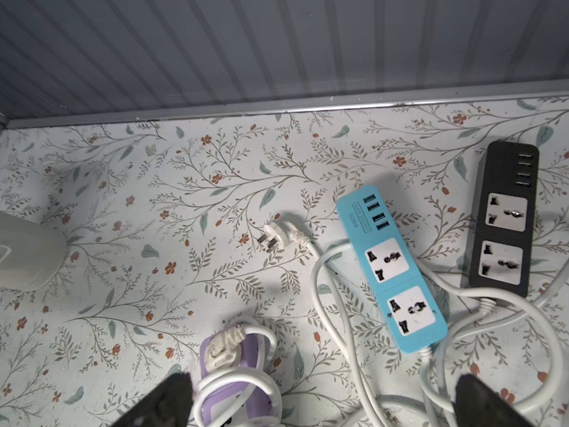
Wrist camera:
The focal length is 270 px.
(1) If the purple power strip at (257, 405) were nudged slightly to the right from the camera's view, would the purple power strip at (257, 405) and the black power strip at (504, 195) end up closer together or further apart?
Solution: closer together
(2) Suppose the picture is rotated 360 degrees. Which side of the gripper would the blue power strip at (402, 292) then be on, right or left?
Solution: right
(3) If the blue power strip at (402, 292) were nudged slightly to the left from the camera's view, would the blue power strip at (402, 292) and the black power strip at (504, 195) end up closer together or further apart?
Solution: further apart
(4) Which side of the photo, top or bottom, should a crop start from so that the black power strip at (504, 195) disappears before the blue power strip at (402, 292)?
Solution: top
